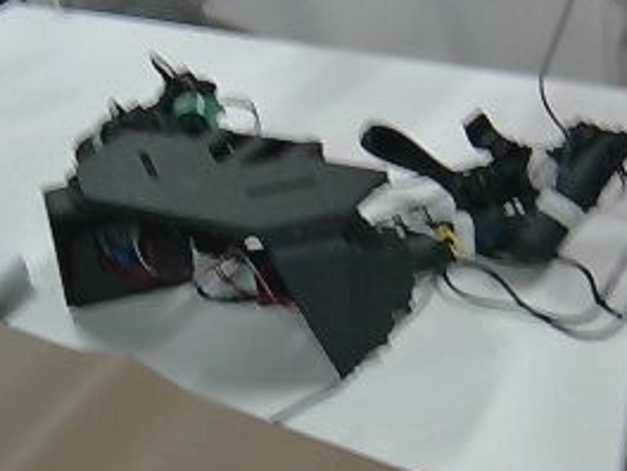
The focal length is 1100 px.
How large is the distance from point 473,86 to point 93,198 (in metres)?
0.53

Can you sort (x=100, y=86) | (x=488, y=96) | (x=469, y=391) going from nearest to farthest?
(x=469, y=391)
(x=488, y=96)
(x=100, y=86)

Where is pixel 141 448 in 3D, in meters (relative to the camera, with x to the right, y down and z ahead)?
(-0.099, 0.122, 0.617)

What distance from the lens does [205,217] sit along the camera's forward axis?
790 millimetres

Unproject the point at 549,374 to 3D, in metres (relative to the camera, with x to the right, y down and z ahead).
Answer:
(0.171, 0.101, 0.803)

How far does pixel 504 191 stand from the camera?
3.039 feet

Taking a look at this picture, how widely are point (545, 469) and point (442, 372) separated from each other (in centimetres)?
12.1

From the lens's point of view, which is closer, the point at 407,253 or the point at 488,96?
the point at 407,253

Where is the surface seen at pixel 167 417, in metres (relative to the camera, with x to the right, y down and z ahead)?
(-0.086, 0.107, 0.639)

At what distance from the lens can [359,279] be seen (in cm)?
78.4

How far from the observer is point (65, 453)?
0.62 m

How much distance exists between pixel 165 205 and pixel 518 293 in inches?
11.56

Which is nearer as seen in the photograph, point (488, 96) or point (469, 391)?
point (469, 391)

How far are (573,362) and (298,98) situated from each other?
0.52 m

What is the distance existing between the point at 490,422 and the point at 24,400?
319mm

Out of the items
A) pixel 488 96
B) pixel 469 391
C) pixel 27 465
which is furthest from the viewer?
pixel 488 96

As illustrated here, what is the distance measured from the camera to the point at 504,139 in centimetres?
93.1

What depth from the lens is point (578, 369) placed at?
0.81 metres

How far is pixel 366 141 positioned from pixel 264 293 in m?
0.17

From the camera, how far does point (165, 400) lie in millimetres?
651

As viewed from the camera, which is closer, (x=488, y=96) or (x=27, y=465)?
(x=27, y=465)

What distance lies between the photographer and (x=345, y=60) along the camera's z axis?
130.5 cm

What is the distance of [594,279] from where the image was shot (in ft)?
2.95
